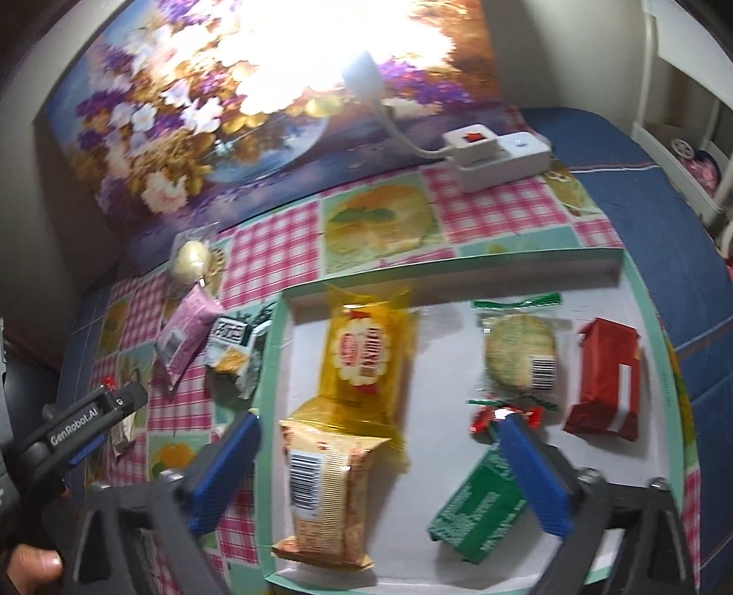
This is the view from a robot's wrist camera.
1. I'm wondering how far point (438, 327) is from point (545, 305). (in inches)
The distance is about 3.2 in.
2. Which one is more distant from the lens: point (438, 327) or point (202, 273)?
Point (202, 273).
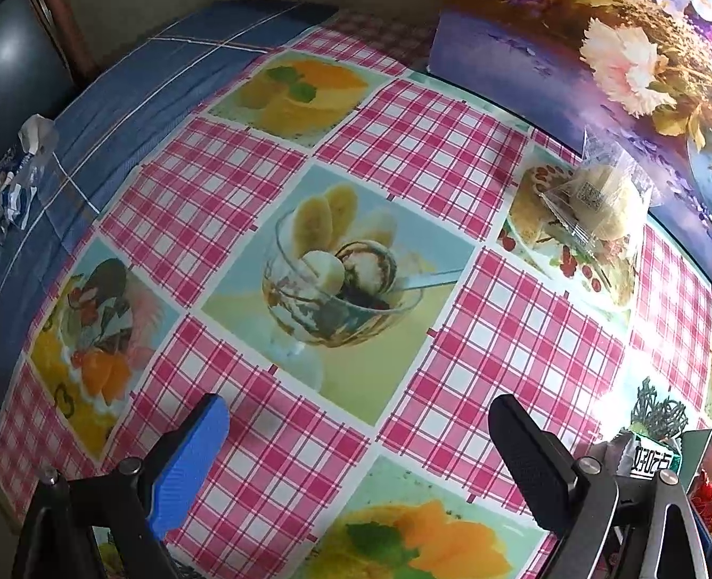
3. I'm wondering how far point (371, 553) is from point (318, 547). (in inches)
The distance is about 1.1 in.
4. Which one is more distant from the lens: point (393, 400) or point (539, 233)?
Point (539, 233).
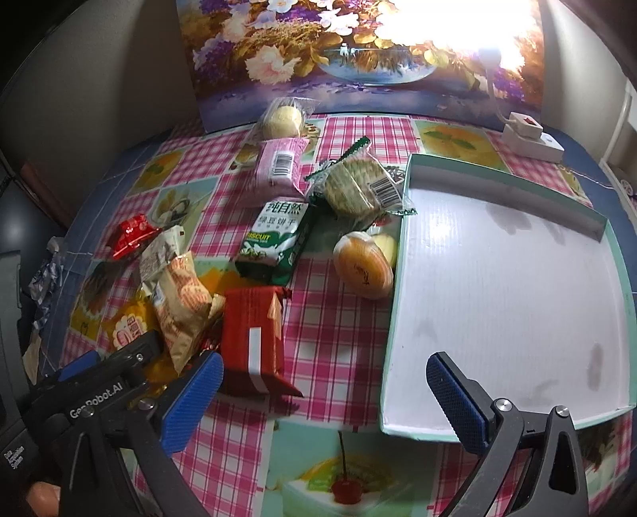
5. I'm wondering how far point (149, 310) is from point (456, 315). (in inches)
The distance is about 9.8 in.
